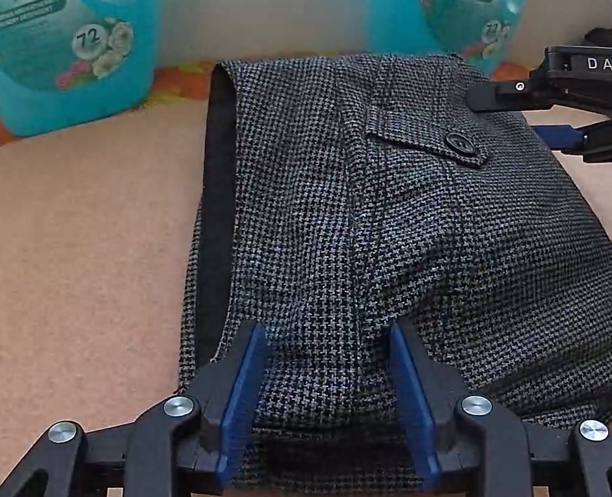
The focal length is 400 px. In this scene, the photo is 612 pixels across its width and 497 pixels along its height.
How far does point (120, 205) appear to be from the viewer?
0.680 feet

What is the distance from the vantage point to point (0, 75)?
0.205 meters

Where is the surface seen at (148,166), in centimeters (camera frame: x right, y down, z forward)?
(-9.8, -4.9, 23.1)

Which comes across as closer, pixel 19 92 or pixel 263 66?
pixel 263 66

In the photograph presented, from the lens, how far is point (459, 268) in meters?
0.129

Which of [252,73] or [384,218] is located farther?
[252,73]

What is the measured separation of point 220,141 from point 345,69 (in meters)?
0.078

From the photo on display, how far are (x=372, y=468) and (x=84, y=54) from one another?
0.966ft

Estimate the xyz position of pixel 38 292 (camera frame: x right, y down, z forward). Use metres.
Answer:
(-0.133, 0.023, 0.166)

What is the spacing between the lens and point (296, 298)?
130 millimetres

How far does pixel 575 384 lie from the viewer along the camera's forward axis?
0.124 m

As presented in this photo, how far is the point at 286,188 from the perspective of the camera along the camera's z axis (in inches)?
6.30

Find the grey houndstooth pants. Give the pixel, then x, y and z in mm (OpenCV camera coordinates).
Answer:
(373, 218), at (24, -10, 140)

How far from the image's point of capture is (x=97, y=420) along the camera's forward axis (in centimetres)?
13.3

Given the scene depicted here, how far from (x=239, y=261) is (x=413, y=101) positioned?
12.1cm

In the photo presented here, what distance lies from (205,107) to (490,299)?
0.240 m

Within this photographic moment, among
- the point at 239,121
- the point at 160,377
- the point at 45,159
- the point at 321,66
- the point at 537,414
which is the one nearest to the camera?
the point at 537,414

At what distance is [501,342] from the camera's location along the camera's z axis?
0.127 metres
